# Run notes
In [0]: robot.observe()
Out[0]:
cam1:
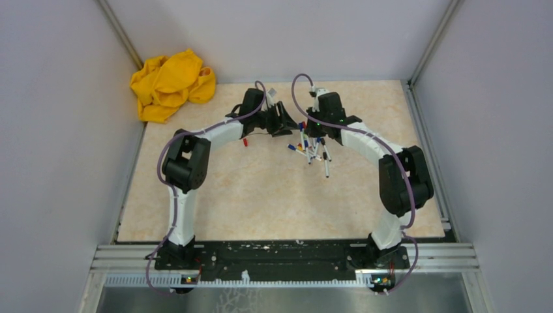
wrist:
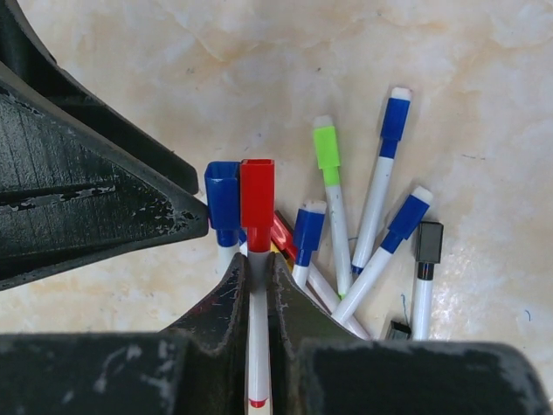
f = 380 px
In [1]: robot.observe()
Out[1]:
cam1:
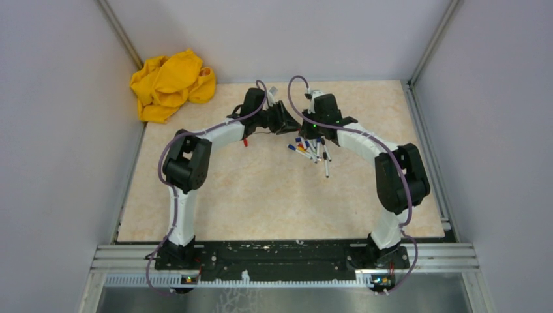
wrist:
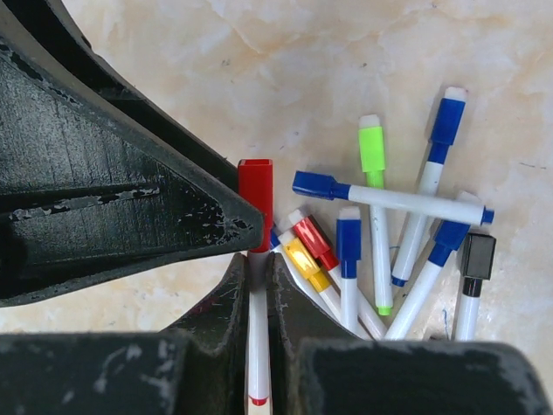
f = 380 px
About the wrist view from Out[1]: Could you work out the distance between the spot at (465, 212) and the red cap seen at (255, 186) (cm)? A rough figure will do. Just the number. 12
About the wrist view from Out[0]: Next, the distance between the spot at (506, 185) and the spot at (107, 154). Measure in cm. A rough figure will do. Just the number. 21
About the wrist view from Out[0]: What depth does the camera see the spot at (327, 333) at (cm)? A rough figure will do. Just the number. 8
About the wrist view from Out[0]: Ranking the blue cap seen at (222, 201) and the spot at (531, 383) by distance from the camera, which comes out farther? blue cap seen at (222, 201)
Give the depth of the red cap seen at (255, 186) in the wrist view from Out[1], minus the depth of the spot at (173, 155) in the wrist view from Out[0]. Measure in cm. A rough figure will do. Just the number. -4
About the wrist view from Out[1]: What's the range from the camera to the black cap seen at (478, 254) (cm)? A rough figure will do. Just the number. 20
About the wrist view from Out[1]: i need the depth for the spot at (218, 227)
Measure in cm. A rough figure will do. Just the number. 12
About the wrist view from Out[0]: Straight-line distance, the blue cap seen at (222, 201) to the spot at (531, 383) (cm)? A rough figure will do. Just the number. 11
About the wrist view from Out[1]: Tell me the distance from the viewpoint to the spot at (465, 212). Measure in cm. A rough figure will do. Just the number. 20
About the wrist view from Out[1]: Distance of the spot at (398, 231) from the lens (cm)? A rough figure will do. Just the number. 22
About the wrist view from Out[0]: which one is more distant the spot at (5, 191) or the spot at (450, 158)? spot at (450, 158)
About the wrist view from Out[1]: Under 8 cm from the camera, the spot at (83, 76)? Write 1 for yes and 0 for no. 0
